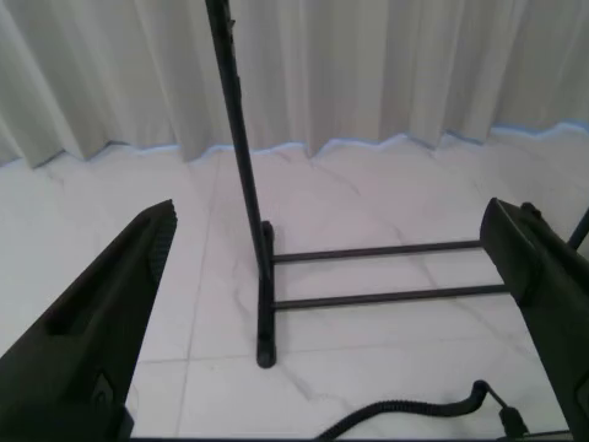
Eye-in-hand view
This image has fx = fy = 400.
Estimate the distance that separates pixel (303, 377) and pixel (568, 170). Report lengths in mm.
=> Going straight from pixel (303, 377) to pixel (568, 170) covers 1079 millimeters.
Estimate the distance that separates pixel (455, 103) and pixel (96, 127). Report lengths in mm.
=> Going straight from pixel (455, 103) to pixel (96, 127) covers 1213 millimeters.
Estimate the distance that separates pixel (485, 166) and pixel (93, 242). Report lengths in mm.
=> Going straight from pixel (485, 166) to pixel (93, 242) covers 1215 millimeters.
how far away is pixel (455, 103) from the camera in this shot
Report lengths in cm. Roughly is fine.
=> Pixel (455, 103) has a depth from the camera of 130 centimeters.
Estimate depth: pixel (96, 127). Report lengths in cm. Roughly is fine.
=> Pixel (96, 127) sits 135 centimeters from the camera.
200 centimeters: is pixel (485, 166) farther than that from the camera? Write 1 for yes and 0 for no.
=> 0
